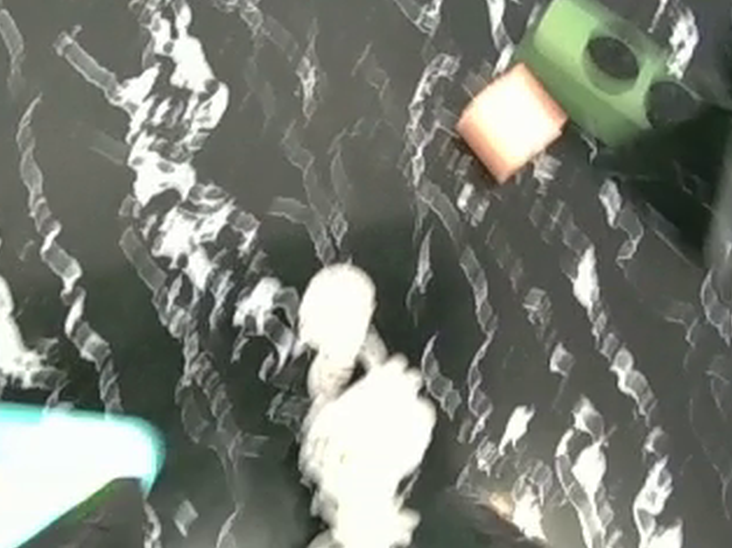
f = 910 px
Prompt: the depth at point x=716, y=106?
Response: In this image, the depth of point x=716, y=106 is roughly 32cm.

Prompt: What is the true 3D distance from point x=334, y=113 to point x=726, y=336?
Response: In the real scene, point x=334, y=113 and point x=726, y=336 are separated by 27cm, point to point.

Prompt: How far apart are point x=688, y=131 and point x=8, y=143 in real space, point to point?
Response: From point x=688, y=131 to point x=8, y=143 it is 31cm.

Prompt: Give the depth of point x=8, y=143 relative to the camera.
Response: Point x=8, y=143 has a depth from the camera of 45cm.

